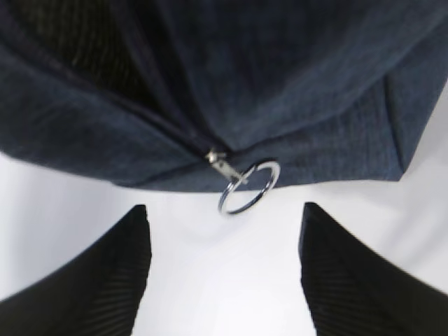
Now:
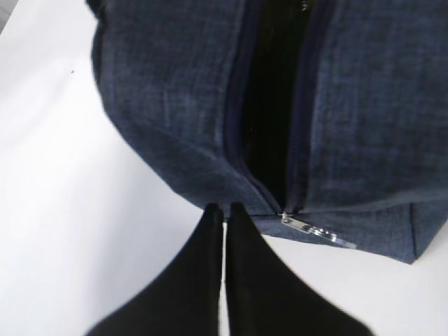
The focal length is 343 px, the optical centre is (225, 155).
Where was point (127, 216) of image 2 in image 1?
[41, 173]
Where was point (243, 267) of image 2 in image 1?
on the gripper
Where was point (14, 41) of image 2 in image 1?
out of view
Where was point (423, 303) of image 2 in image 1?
[379, 223]
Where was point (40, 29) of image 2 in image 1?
out of view
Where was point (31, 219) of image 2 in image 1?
out of view
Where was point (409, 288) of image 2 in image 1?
[363, 207]
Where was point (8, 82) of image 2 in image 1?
out of view
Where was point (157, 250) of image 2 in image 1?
[79, 206]
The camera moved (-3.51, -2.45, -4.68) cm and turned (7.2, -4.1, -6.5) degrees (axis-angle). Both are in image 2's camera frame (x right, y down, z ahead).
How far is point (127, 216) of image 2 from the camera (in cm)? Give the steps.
In image 1: (41, 173)
Lens distortion: small
Corrected for the turn = (41, 173) rotated by (-7.2, 4.1, 6.5) degrees = (67, 196)
Shift in x = 67 - 127 = -60 px
Pixels from centre = 67 - 225 = -158 px
Depth = (focal length × move right - pixels from centre × move ahead) / shift = (343 × (-3.51) - (-158) × (-4.68)) / (-60) = (-1203.93 - 739.44) / (-60) = -1943.37 / (-60) = 32.4 cm
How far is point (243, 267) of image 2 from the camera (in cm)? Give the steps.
In image 1: it moves with the camera, so can't triangulate
Depth ≈ 8.0 cm
